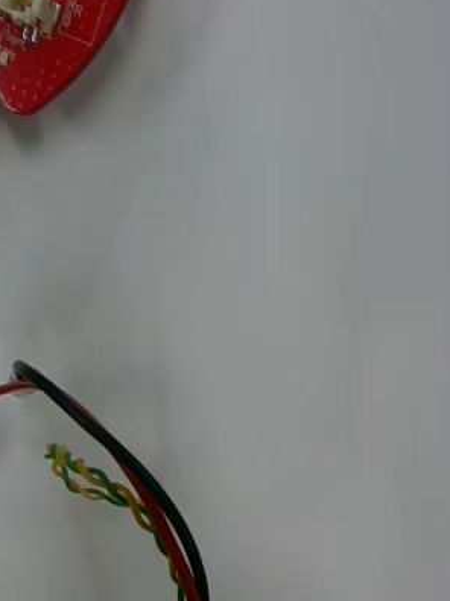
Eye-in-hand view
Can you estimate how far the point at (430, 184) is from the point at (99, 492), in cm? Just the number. 10.9
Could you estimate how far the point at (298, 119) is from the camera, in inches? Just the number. 5.4
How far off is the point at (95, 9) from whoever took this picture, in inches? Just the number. 4.6
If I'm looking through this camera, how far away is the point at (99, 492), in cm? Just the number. 15.0
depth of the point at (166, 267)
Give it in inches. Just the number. 5.5
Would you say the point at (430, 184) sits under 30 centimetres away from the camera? Yes
